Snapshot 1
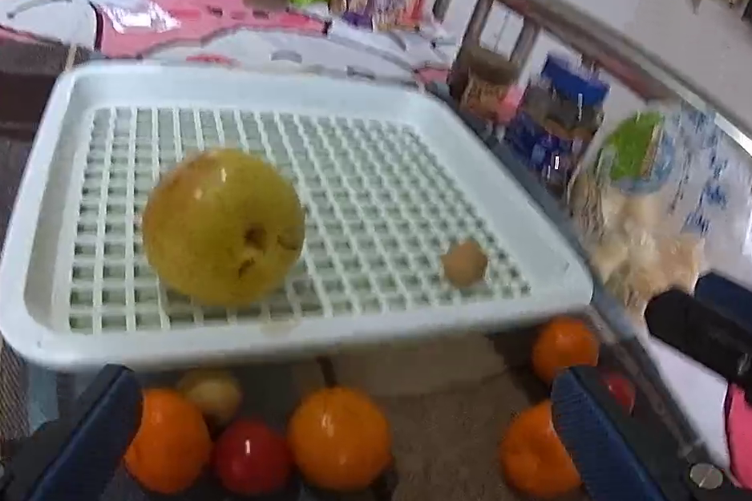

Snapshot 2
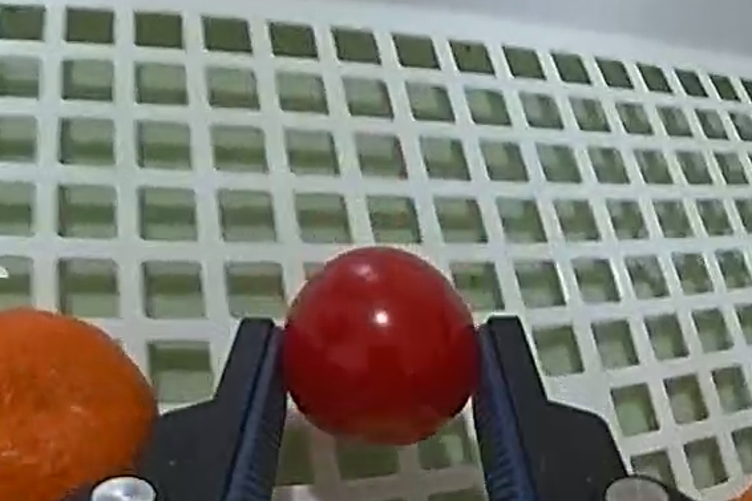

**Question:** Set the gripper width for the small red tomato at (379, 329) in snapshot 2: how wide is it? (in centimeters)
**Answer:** about 2.7cm

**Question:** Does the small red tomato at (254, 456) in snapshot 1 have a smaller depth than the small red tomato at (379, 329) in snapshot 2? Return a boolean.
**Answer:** false

